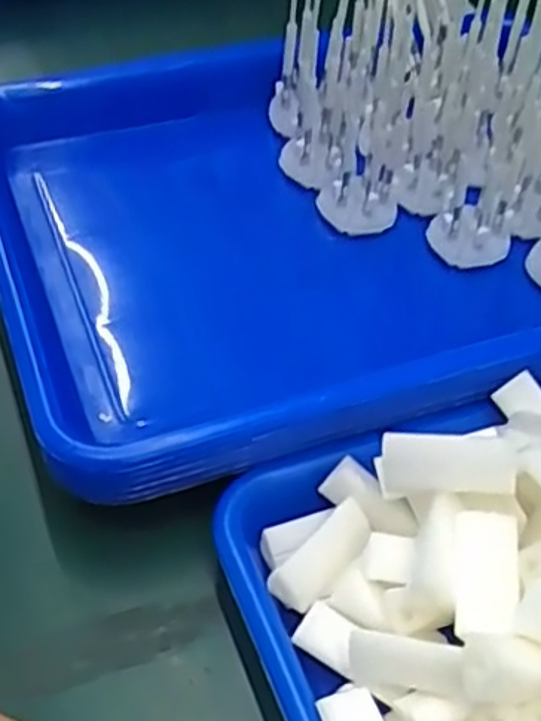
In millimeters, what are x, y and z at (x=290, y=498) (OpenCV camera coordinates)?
(8, 56, 336)

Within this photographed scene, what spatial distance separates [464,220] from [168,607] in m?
0.227

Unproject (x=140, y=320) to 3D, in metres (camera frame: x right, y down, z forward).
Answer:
(-0.060, -0.015, 0.399)

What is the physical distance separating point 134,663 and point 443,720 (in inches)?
4.65

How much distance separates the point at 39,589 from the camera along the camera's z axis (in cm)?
33.2

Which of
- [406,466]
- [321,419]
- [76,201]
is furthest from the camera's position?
[76,201]

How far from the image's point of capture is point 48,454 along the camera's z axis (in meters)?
0.322

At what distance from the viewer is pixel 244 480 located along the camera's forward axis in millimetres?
340

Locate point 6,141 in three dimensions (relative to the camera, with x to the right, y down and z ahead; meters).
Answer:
(-0.137, -0.109, 0.469)

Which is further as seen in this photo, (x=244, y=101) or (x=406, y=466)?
(x=244, y=101)

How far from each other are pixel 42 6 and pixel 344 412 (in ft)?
1.422

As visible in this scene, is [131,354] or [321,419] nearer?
[321,419]

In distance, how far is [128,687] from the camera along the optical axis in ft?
1.002

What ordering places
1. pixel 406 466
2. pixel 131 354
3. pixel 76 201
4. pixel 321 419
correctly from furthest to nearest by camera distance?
pixel 76 201
pixel 131 354
pixel 321 419
pixel 406 466

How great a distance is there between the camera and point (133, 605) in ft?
1.071

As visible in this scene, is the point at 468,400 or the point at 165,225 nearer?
the point at 468,400

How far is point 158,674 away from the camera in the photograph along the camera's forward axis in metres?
0.310

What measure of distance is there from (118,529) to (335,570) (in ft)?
0.302

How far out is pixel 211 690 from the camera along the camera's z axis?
0.307 m

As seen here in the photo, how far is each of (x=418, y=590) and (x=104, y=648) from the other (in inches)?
4.85

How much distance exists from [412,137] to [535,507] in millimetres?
214

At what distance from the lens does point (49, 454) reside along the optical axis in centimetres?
32.1

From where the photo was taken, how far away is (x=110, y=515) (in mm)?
345
